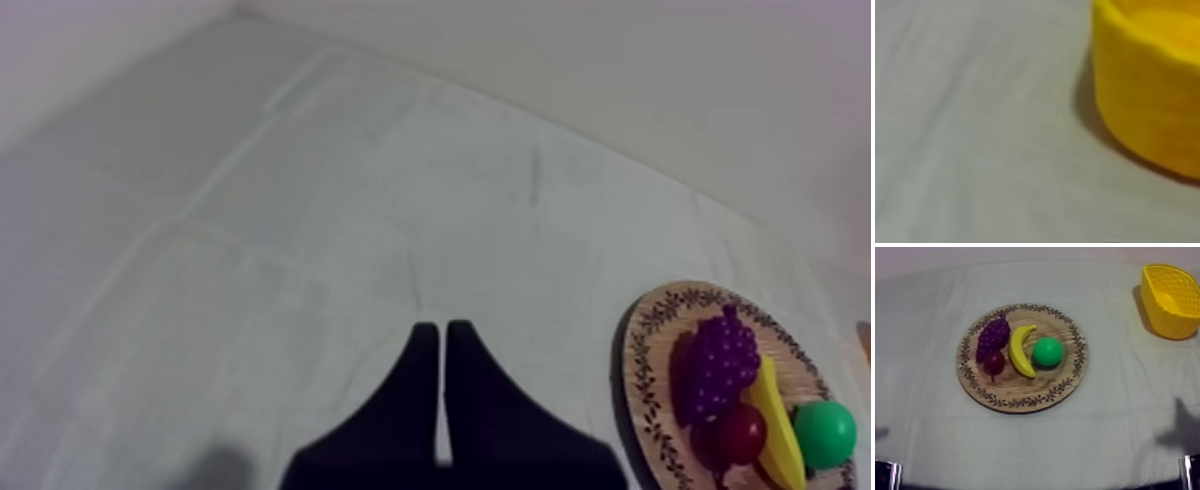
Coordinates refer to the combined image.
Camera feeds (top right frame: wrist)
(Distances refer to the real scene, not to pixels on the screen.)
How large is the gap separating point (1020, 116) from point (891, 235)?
126mm

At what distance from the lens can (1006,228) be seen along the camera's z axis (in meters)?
0.320

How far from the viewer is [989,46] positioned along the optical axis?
429mm

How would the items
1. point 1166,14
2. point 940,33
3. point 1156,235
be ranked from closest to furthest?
1. point 1156,235
2. point 940,33
3. point 1166,14

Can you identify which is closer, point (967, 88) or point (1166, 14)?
point (967, 88)

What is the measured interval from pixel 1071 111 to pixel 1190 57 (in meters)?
0.128

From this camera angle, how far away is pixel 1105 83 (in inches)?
13.51

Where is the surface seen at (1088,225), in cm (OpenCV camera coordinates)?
(3.1, 6.4, 32.9)

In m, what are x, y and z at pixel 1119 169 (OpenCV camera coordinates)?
(0.055, 0.032, 0.362)

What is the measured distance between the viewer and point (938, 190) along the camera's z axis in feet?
1.093

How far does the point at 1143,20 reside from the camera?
1.545 ft

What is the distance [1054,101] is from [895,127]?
117mm

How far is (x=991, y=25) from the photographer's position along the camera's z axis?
448mm

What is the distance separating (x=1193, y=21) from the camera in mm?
483

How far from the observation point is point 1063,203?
0.339m

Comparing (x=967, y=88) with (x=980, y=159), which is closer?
(x=980, y=159)

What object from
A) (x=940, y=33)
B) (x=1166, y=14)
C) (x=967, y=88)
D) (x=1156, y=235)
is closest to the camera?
(x=1156, y=235)

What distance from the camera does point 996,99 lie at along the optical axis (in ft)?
1.283

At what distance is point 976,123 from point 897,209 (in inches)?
3.40

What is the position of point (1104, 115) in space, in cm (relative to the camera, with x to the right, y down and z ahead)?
(4.5, -0.4, 36.7)

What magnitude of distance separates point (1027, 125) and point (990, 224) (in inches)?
3.34

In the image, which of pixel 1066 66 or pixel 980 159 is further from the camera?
pixel 1066 66

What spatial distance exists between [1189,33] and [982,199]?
25.5 centimetres
